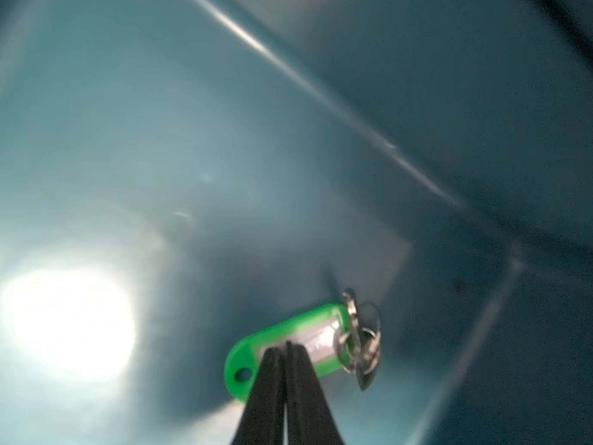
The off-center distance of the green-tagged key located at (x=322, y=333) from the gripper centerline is 1.9 centimeters right.
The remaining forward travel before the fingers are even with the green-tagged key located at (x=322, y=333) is 1.3 centimeters.
